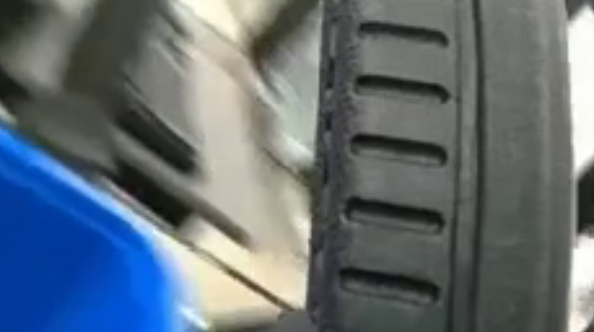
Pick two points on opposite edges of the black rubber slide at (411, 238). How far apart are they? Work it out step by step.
Actual size ≈ 2.0 cm
Edge pixels: (315, 233), (569, 247)
Apparent size = sqrt((569 - 315)^2 + (247 - 233)^2) = 254 px
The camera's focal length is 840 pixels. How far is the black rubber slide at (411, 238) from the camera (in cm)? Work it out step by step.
Distance = focal length * actual size / apparent size = 840 * 2.0 / 254 = 6.6 cm
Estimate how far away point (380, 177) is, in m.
0.069
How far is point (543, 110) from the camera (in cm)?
7.0
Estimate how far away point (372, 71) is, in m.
0.072
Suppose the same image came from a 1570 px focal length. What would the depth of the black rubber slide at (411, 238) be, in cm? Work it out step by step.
Distance = focal length * actual size / apparent size = 1570 * 2.0 / 254 = 12.4 cm
